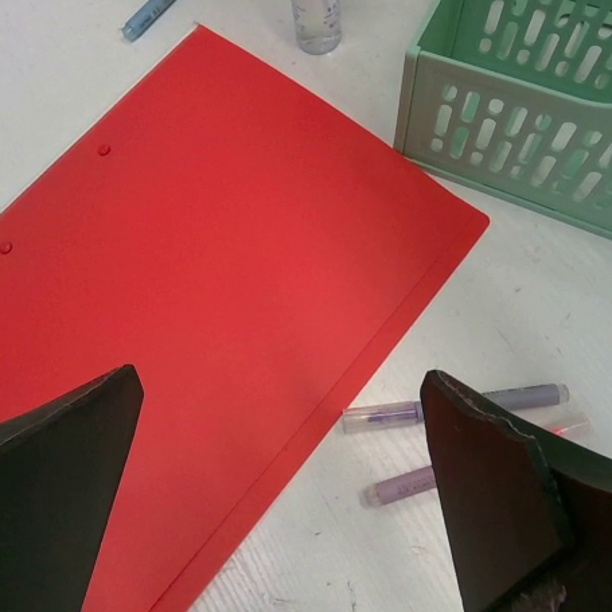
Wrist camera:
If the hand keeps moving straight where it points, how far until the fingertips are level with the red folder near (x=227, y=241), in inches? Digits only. 6.2
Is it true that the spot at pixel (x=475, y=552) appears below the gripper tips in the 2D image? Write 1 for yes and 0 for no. 1
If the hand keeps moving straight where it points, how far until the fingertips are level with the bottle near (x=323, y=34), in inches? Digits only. 11.6
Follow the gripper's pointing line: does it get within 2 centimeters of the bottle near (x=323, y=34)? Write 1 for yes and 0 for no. 0
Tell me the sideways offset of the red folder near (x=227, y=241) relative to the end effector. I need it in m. 0.039 left
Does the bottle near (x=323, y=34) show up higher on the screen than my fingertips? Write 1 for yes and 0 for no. 1
